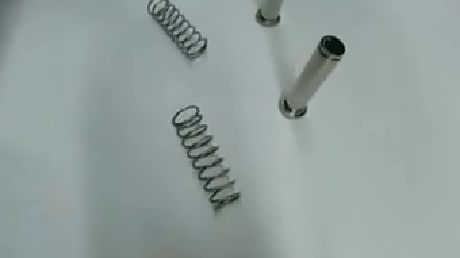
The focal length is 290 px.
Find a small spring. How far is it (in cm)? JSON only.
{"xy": [202, 151], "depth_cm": 14.7}
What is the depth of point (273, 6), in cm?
16.4
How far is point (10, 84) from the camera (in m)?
0.141
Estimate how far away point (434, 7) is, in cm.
23.7
